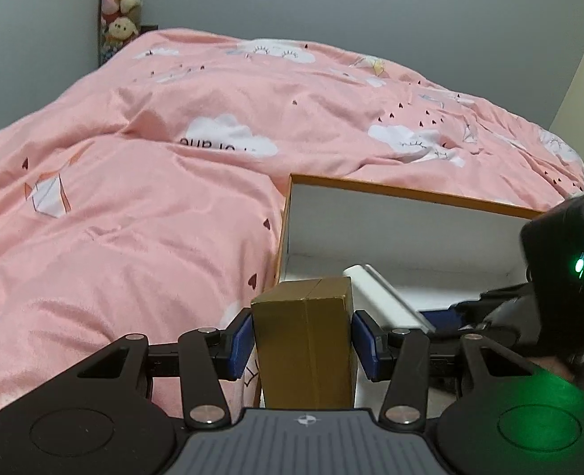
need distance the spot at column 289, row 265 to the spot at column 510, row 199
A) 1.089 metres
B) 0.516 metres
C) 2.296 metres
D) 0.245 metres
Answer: B
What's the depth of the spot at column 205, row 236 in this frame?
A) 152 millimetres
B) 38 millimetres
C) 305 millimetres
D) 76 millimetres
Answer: C
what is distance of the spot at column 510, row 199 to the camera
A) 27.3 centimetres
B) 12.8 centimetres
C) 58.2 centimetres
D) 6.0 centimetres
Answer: C
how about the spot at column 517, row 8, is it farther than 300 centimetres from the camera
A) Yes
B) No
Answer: B
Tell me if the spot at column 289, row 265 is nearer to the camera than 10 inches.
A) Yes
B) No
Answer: B
